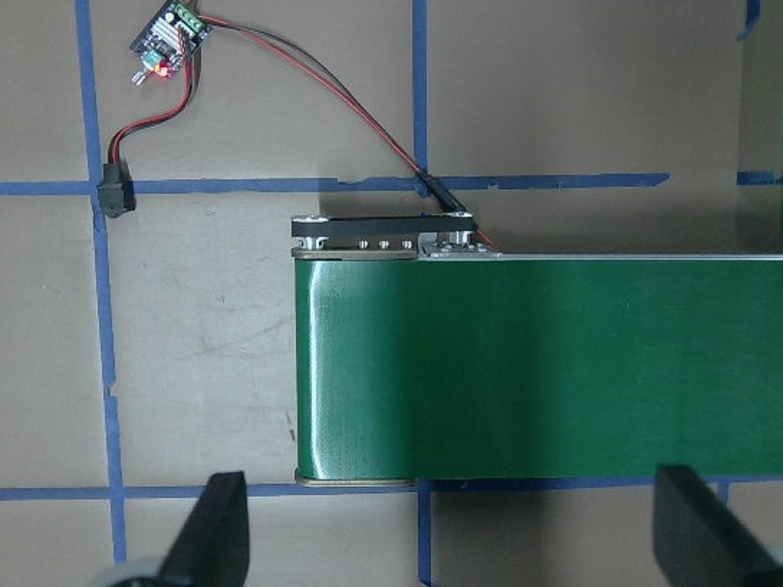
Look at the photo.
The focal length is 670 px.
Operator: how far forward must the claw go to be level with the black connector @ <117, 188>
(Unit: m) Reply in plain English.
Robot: The forward offset of the black connector @ <117, 188> from the gripper's fingertips along the tool axis is 0.320 m.
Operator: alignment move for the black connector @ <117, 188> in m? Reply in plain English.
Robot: The gripper is lined up with the black connector @ <117, 188> once it moves 0.211 m left and 0.062 m up.
